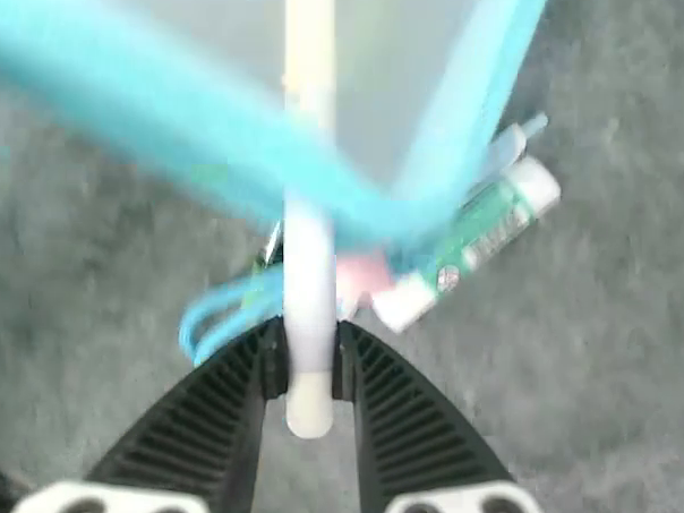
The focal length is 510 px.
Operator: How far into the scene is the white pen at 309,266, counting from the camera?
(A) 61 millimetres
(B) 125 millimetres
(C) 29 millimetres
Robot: B
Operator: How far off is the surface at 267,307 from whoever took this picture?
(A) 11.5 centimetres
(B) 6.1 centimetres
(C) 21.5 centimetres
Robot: C
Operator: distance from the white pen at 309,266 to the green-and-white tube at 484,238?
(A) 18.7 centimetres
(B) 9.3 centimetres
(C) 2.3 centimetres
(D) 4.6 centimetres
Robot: B
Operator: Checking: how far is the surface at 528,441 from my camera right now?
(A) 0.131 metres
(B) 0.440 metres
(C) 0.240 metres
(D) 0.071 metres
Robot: C
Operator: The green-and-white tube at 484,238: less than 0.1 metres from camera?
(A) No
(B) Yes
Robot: A
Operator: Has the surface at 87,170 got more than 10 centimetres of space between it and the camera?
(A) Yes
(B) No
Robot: A
